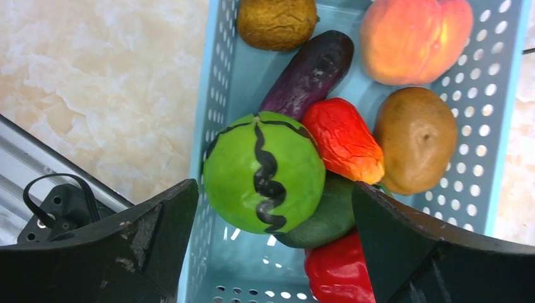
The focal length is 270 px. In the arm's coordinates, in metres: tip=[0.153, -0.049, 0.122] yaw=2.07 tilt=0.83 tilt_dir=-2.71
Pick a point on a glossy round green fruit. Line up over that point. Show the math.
Glossy round green fruit: pixel (264, 172)
Going straight down, the gripper lands at: (271, 186)
Gap right in the image: about -0.005 m
Gap up in the image: about 0.008 m
Image right, in the arm's axes = (cos(yaw), sin(yaw)) = (cos(2.07), sin(2.07)) = (-0.479, 0.878)
Image up, in the arm's axes = (-sin(yaw), cos(yaw)) = (-0.878, -0.479)
Move = gap right * image right + gap up * image up = -0.005 * (-0.479, 0.878) + 0.008 * (-0.878, -0.479) = (-0.005, -0.008) m
New position = tip + move = (0.153, -0.049) + (-0.005, -0.008) = (0.148, -0.057) m
Length of the move = sqrt((-0.005)^2 + (-0.008)^2) = 0.009 m
Lined up to begin with (within 0.02 m)? 0.009 < 0.02, so yes
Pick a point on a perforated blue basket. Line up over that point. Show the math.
Perforated blue basket: pixel (217, 76)
Going straight down, the gripper lands at: (271, 186)
Gap right in the image: about -0.036 m
Gap up in the image: about 0.071 m
Image right, in the arm's axes = (cos(yaw), sin(yaw)) = (cos(2.07), sin(2.07)) = (-0.479, 0.878)
Image up, in the arm's axes = (-sin(yaw), cos(yaw)) = (-0.878, -0.479)
Move = gap right * image right + gap up * image up = -0.036 * (-0.479, 0.878) + 0.071 * (-0.878, -0.479) = (-0.045, -0.066) m
New position = tip + move = (0.153, -0.049) + (-0.045, -0.066) = (0.108, -0.115) m
Length of the move = sqrt((-0.045)^2 + (-0.066)^2) = 0.080 m
Lined up to begin with (within 0.02 m)? 0.080 >= 0.02, so no
